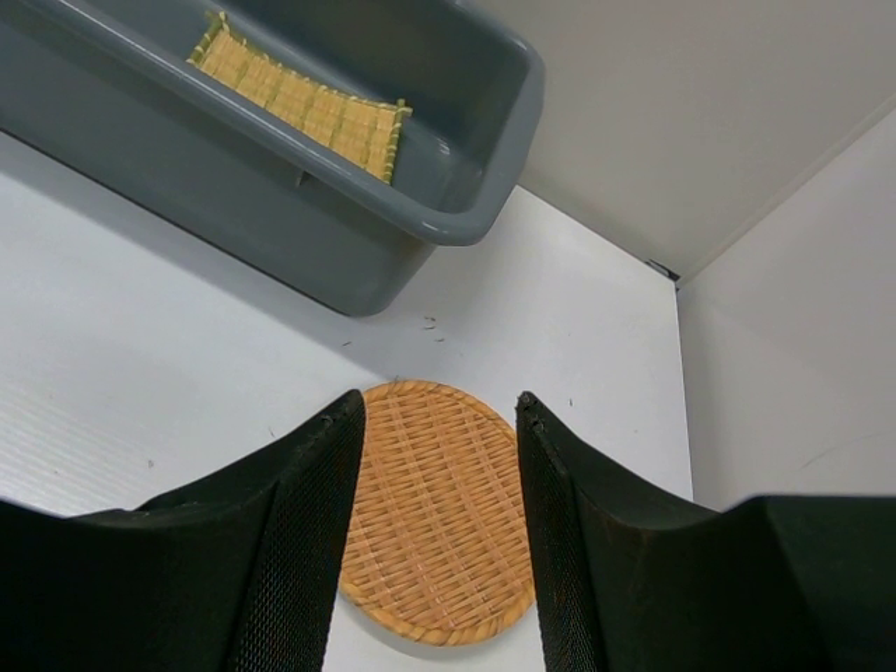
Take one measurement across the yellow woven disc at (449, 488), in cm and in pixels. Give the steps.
Real size ≈ 17.3 cm
Edges: (430, 642), (462, 392)
Size in pixels = sqrt((462 - 430)^2 + (642 - 392)^2) = 252 px
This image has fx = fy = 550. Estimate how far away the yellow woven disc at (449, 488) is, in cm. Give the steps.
Distance from the camera = focal length * real size / size in pixels = 550 * 17.3 / 252 = 37.8 cm
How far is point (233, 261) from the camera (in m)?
0.42
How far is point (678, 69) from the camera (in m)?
0.59
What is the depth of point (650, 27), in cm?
56.4
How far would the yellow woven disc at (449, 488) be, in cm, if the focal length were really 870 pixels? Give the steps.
Distance from the camera = focal length * real size / size in pixels = 870 * 17.3 / 252 = 59.7 cm
